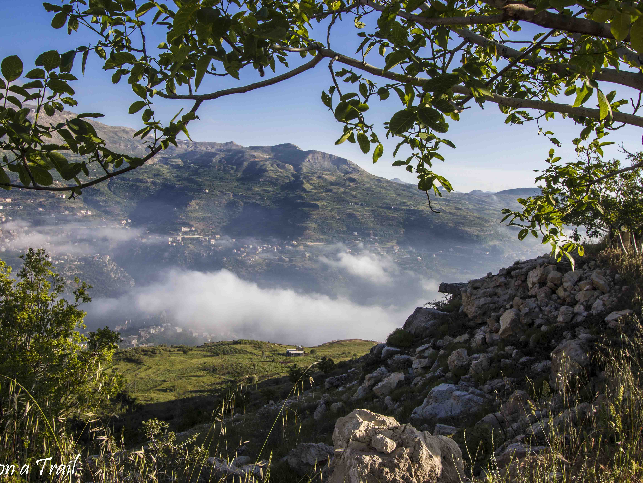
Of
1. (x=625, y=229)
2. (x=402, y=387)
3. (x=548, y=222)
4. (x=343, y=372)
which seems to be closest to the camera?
(x=548, y=222)

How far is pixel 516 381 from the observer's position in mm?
8698

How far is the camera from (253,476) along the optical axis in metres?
3.92

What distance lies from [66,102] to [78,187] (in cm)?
94

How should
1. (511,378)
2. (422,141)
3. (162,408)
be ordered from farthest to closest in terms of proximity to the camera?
(162,408) → (511,378) → (422,141)

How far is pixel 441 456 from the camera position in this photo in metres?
3.80

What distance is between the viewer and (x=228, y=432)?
12.7 m

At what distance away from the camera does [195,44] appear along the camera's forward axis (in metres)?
2.36

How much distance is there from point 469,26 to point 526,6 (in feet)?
9.43

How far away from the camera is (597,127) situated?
5.07 metres

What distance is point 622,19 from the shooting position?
1.62 meters

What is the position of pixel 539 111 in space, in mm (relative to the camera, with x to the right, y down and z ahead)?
(3381, -2026, 5714)

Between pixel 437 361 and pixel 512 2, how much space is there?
1187 cm

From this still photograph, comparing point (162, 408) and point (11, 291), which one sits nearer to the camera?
point (11, 291)

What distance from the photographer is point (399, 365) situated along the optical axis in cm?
1409

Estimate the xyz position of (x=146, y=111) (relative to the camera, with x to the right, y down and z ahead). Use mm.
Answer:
(-1222, -903, 2469)

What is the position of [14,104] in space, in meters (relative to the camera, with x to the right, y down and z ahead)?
(-1.99, -0.88, 2.26)

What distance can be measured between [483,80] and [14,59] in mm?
3195

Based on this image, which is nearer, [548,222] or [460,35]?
[460,35]

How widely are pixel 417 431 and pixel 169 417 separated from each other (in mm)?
36890

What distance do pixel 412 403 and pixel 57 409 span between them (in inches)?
334

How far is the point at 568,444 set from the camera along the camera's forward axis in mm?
4517

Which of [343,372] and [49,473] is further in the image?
[343,372]
